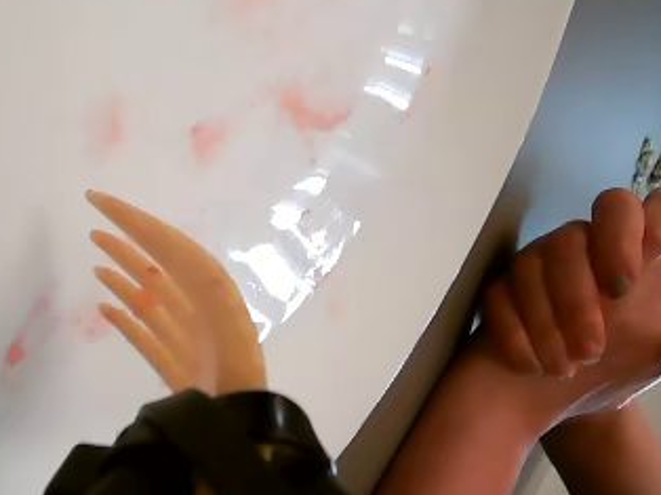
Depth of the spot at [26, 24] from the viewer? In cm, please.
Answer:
18
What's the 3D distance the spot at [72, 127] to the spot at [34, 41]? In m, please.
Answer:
0.02
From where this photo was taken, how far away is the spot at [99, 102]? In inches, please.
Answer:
8
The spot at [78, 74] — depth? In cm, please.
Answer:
19
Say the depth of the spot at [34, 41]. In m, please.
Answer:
0.18
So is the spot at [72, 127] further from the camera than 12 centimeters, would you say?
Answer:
Yep
